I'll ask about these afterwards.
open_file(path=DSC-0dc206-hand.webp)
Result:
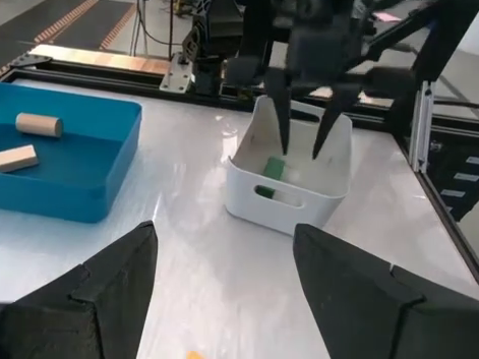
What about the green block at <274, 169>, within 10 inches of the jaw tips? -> No
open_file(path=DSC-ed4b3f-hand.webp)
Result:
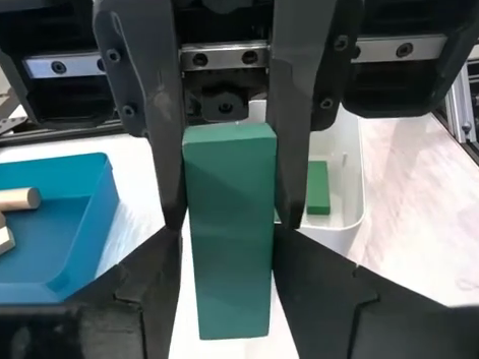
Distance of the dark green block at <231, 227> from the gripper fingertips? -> 0.4 inches
